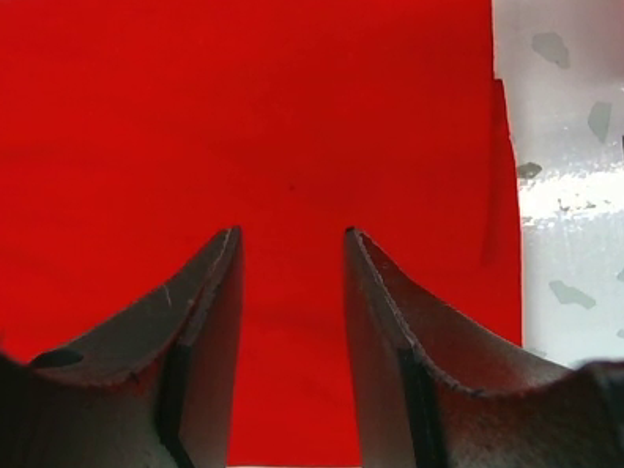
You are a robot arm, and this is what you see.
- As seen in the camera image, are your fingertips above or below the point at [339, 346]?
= above
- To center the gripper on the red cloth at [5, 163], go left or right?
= left
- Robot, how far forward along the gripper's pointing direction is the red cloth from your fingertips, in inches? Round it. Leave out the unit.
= 4
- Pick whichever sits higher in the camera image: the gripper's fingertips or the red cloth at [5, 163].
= the red cloth at [5, 163]
